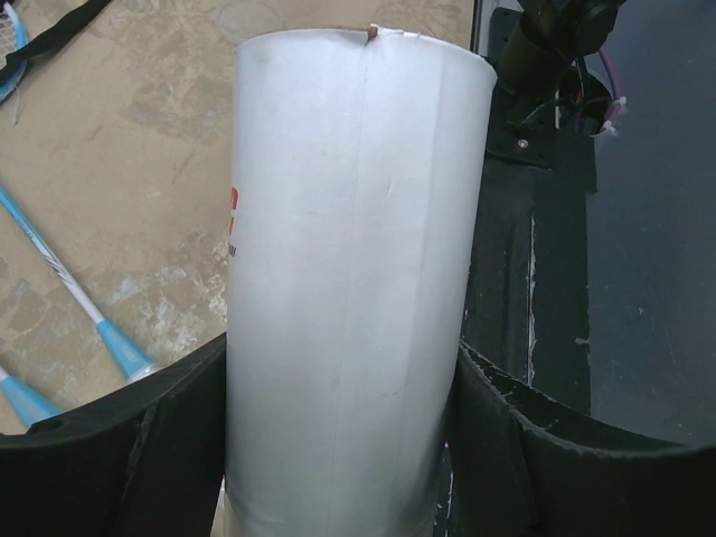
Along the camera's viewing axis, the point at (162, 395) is 9 cm out.
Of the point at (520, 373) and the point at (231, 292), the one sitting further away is the point at (520, 373).
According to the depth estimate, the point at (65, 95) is 37 cm from the camera.
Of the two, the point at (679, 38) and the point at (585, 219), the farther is the point at (679, 38).
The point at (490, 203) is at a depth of 39 cm.
